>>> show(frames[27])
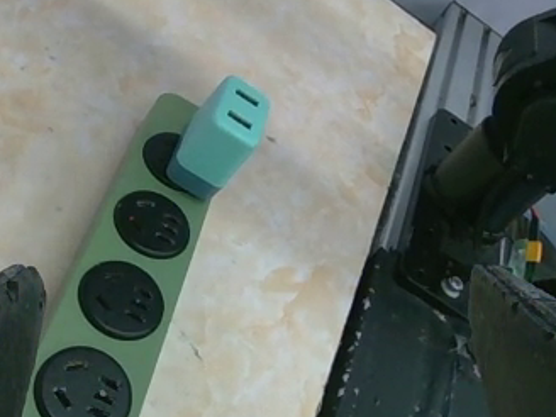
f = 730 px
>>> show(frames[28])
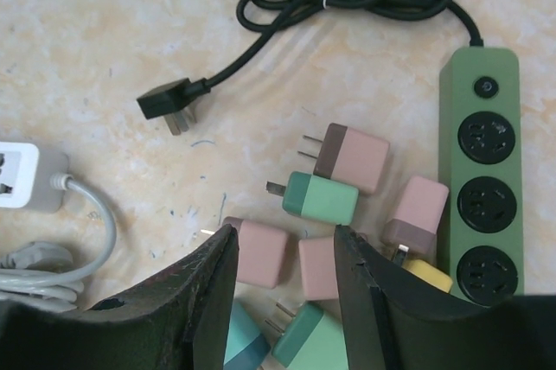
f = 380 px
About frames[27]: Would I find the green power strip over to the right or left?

Left

